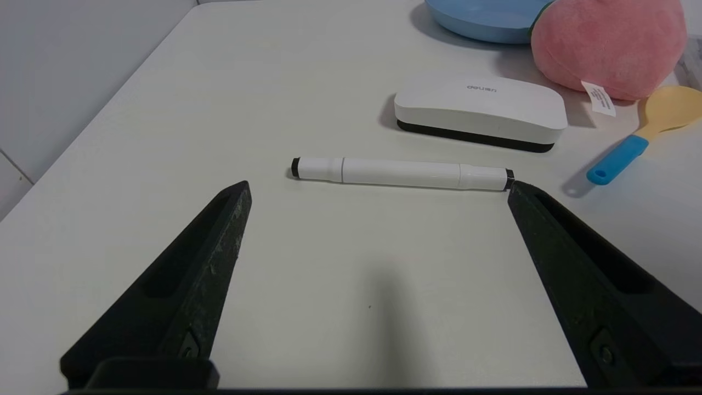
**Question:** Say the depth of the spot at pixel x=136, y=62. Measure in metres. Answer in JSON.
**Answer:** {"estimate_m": 0.389}

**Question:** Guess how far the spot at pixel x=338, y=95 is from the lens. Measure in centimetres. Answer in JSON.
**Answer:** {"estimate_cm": 33.1}

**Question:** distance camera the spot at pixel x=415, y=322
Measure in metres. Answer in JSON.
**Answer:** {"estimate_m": 0.176}

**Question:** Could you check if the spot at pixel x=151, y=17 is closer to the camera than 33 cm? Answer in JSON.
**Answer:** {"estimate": false}

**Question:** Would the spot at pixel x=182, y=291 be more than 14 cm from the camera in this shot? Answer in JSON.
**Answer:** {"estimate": false}

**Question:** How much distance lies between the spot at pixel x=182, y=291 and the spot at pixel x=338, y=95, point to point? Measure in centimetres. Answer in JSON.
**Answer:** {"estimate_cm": 28.3}

